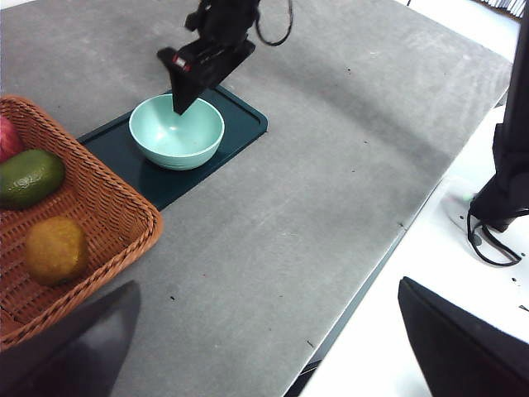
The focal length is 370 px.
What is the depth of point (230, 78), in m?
0.667
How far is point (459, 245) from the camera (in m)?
0.521
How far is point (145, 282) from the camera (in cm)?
42.1
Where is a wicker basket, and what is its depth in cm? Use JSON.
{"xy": [108, 215], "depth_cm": 43.6}
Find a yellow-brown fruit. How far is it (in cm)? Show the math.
Position in the image: (54, 249)
Edges: (47, 219), (63, 281)
Apparent span = √((63 − 47)² + (281 − 219)²) = 64 px
Actual span ≈ 6.6 cm
Depth = focal length × actual span / apparent span = 370 × 6.6 / 64 = 38.2 cm
